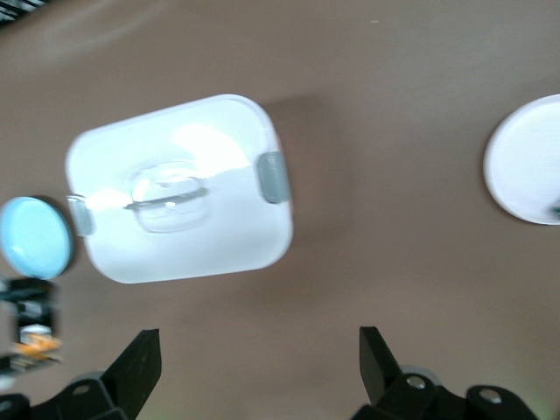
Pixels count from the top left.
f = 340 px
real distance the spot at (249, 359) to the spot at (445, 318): 37.3 cm
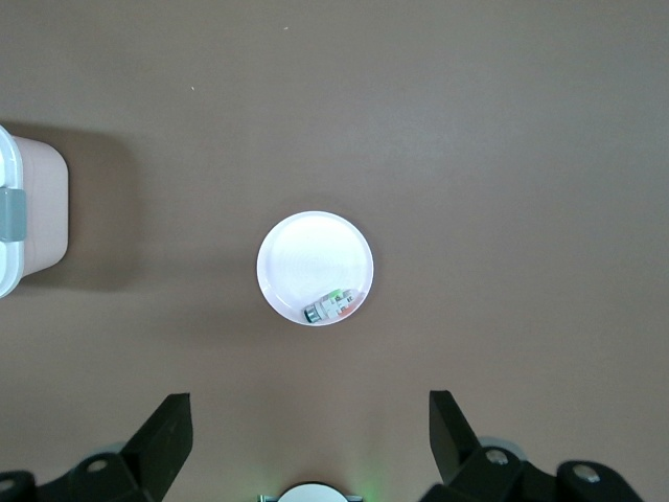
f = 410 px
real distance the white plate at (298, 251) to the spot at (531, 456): 54.4 cm
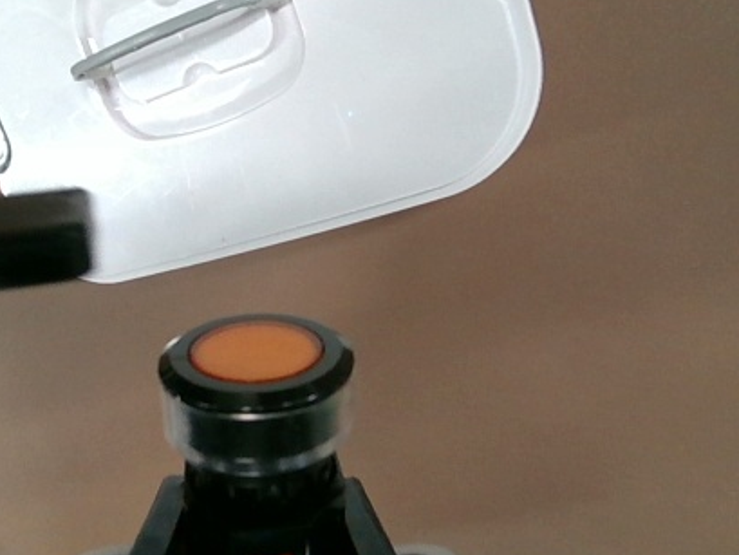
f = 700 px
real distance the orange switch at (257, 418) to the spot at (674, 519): 52.5 cm
